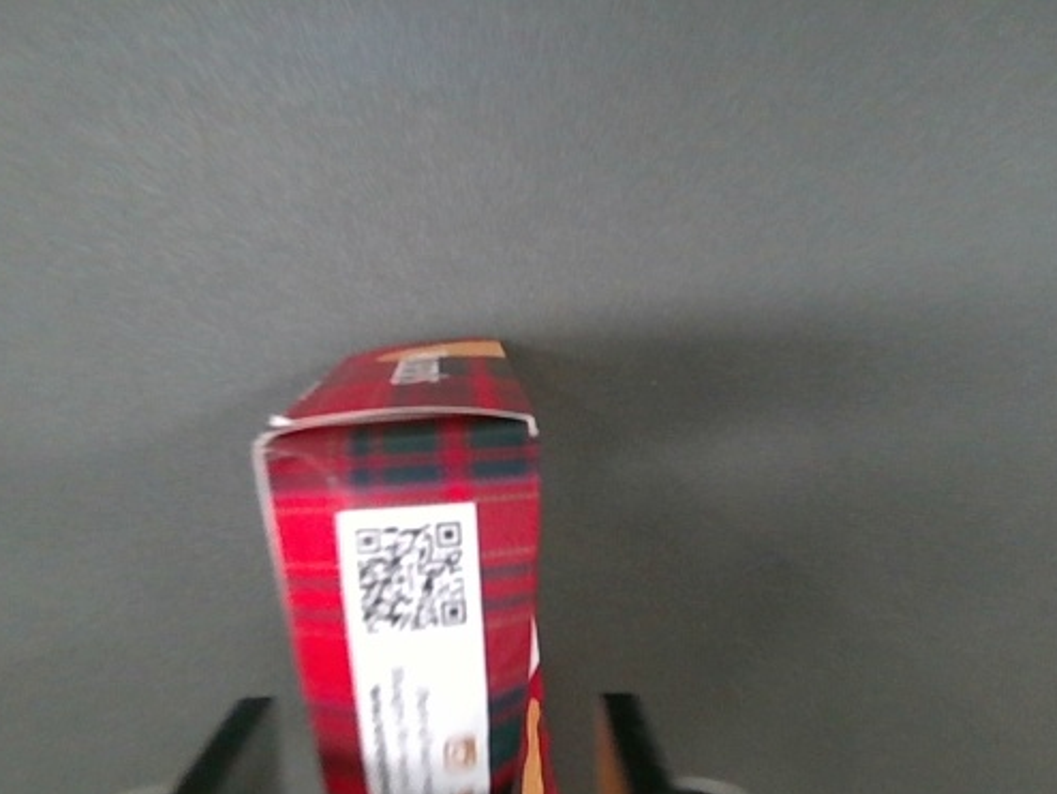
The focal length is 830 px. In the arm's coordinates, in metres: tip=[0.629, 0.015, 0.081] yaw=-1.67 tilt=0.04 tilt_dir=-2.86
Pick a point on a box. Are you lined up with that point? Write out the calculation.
Box: pixel (403, 572)
Going straight down, the gripper lands at: (430, 720)
Gap right in the image ≈ 0.000 m
Gap up in the image ≈ 0.045 m
Image right, in the arm's axes = (cos(yaw), sin(yaw)) = (cos(-1.67), sin(-1.67)) = (-0.099, -0.995)
Image up, in the arm's axes = (-sin(yaw), cos(yaw)) = (0.995, -0.099)
Move = gap right × image right + gap up × image up = 0.000 × (-0.099, -0.995) + 0.045 × (0.995, -0.099) = (0.045, -0.004) m
Goal = tip + move = (0.629, 0.015) + (0.045, -0.004) = (0.674, 0.011) m
Distance to move = √(0.045² + (-0.004)²) = 0.045 m
Lined up (within 0.02 m)? 0.045 ≥ 0.02, so no
